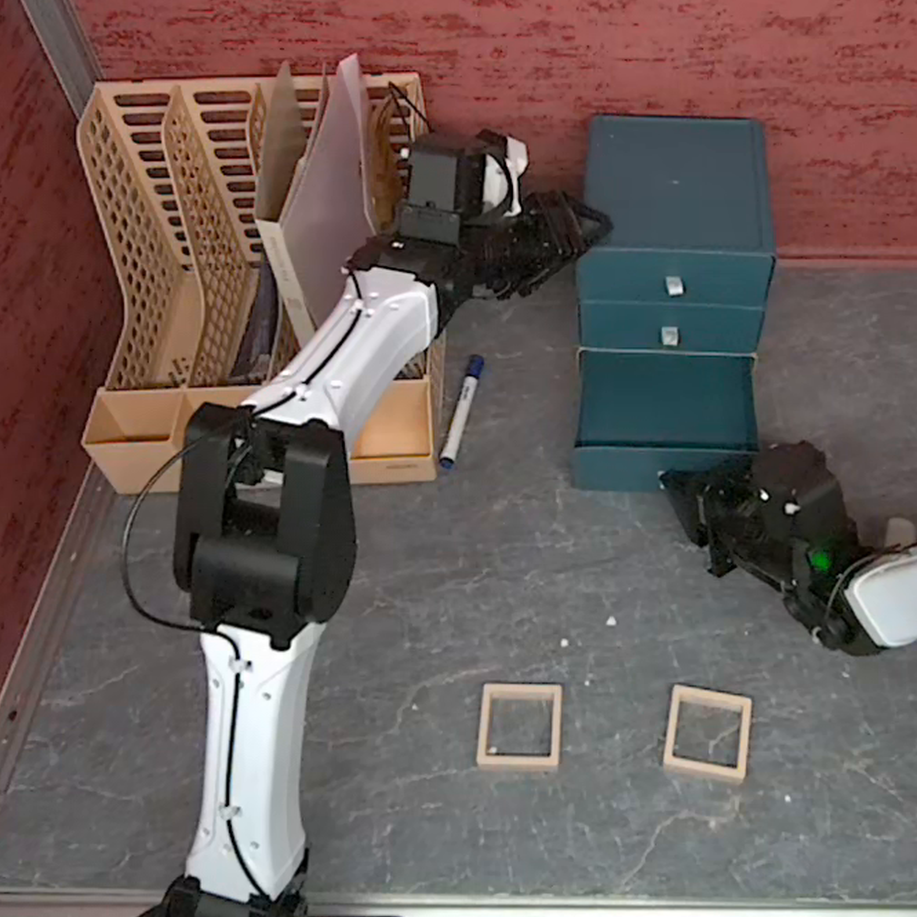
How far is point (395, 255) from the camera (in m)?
0.755
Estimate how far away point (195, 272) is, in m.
1.050
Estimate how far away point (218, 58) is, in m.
1.045
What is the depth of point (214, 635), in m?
0.606
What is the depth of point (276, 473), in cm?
62.0
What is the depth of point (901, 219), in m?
1.225
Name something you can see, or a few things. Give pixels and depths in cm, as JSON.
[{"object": "teal top drawer", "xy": [732, 277], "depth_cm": 96.2}, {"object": "brown cardboard divider", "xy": [277, 106], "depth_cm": 99.5}, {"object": "pink folder", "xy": [333, 200], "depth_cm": 94.5}, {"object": "teal drawer cabinet", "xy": [686, 265], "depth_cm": 96.3}, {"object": "tan plastic file organizer", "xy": [174, 164], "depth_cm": 99.1}, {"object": "pink brooch box", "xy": [517, 724], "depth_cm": 88.0}]
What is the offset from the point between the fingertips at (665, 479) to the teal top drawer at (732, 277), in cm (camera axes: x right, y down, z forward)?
6.4, -19.6, -1.9
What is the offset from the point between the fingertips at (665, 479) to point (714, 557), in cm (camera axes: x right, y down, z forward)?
4.0, 6.2, -7.5
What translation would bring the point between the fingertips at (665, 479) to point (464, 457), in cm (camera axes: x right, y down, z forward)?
-20.7, -1.5, 6.7
